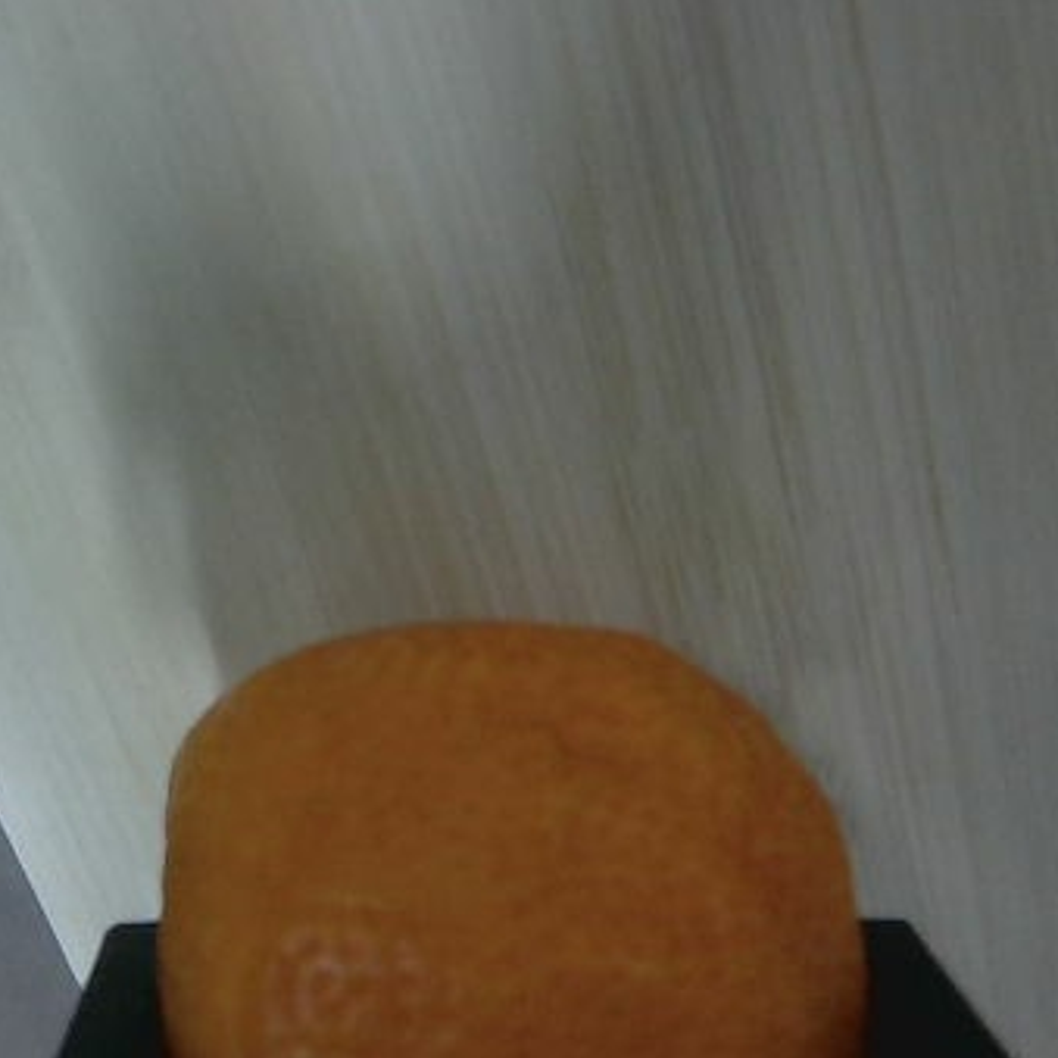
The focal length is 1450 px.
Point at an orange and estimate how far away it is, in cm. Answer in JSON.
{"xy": [507, 903], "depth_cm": 12.4}
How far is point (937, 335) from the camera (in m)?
0.151
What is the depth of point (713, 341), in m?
0.155
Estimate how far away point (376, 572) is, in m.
0.171
